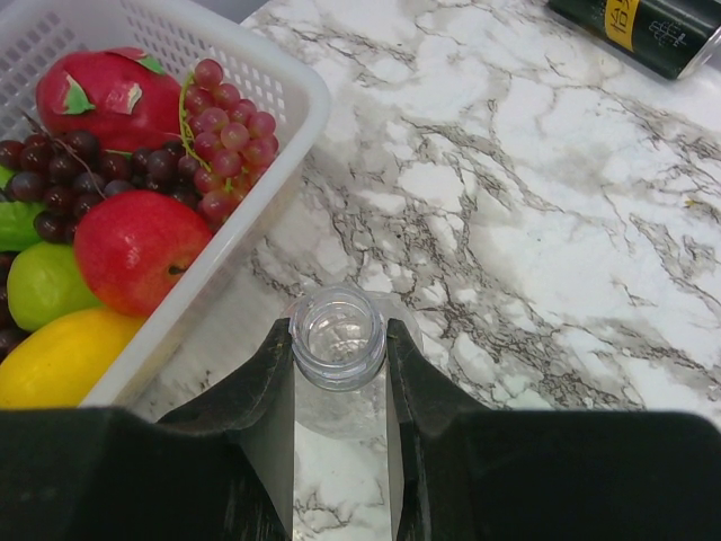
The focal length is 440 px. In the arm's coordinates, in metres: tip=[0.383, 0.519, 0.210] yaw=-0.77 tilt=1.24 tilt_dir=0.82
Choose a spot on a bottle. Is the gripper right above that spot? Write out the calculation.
Bottle: at (339, 321)
Spot straight below the gripper: (345, 331)
Gap right in the image: about 0.001 m
Gap up in the image: about -0.002 m
Image right, in the arm's axes = (cos(yaw), sin(yaw)) = (cos(-0.77), sin(-0.77)) = (0.718, -0.696)
Image up, in the arm's axes = (-sin(yaw), cos(yaw)) = (0.696, 0.718)
Move = gap right * image right + gap up * image up = 0.001 * (0.718, -0.696) + (-0.002) * (0.696, 0.718) = (-0.001, -0.002) m
Goal = tip + move = (0.383, 0.519) + (-0.001, -0.002) = (0.382, 0.517) m
Length of the move = sqrt((-0.001)^2 + (-0.002)^2) = 0.002 m
Lined up (within 0.02 m)? 0.002 < 0.02, so yes
